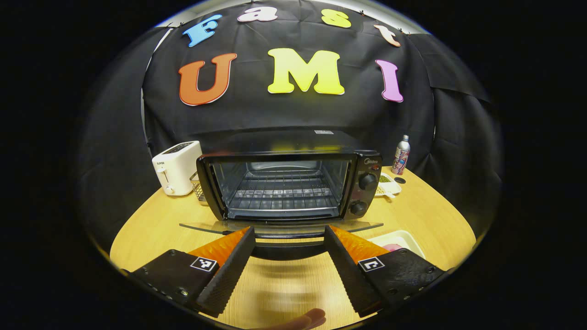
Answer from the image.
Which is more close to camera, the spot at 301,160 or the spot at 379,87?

spot at 301,160

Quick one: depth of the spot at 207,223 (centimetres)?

28.3

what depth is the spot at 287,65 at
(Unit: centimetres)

45.6

